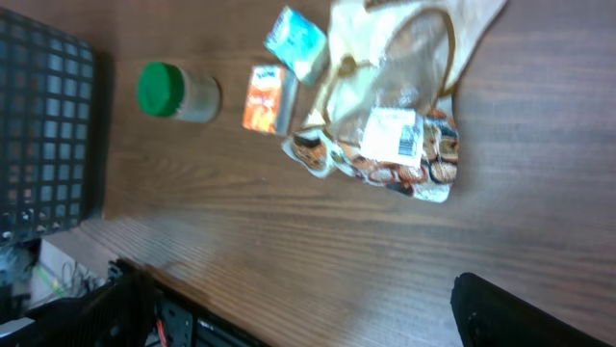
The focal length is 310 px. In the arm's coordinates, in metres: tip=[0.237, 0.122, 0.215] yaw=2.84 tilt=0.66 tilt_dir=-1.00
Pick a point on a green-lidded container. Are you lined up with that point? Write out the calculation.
Green-lidded container: pixel (178, 95)
Going straight down, the gripper lands at: (430, 204)
Offset right in the picture ≈ -0.277 m
Offset up in the picture ≈ 0.118 m
Picture right, in the arm's axes = (cos(yaw), sin(yaw)) = (cos(2.84), sin(2.84)) = (-0.955, 0.297)
Picture up, in the arm's axes = (-sin(yaw), cos(yaw)) = (-0.297, -0.955)
Move = offset right × picture right + offset up × picture up = -0.277 × (-0.955, 0.297) + 0.118 × (-0.297, -0.955) = (0.229, -0.195) m
New position = tip + move = (0.237, 0.122) + (0.229, -0.195) = (0.466, -0.073) m
Distance to move = √(0.229² + (-0.195)²) = 0.301 m
Lined up (within 0.02 m)? 0.301 ≥ 0.02, so no
